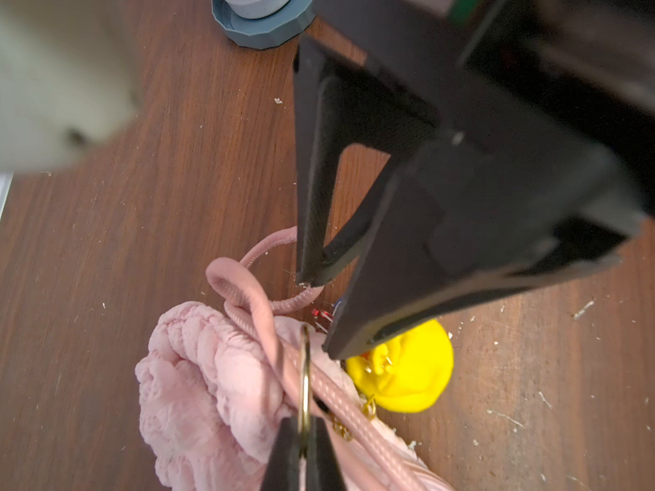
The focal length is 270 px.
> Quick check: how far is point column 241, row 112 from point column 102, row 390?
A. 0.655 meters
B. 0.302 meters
B. 0.302 meters
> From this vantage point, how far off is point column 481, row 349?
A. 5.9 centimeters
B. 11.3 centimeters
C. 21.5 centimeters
C. 21.5 centimeters
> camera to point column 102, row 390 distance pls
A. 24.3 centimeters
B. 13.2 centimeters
A. 24.3 centimeters
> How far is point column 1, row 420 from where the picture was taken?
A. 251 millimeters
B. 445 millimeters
A. 251 millimeters
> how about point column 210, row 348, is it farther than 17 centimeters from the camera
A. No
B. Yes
A. No
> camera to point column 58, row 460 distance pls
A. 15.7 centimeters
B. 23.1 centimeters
B. 23.1 centimeters
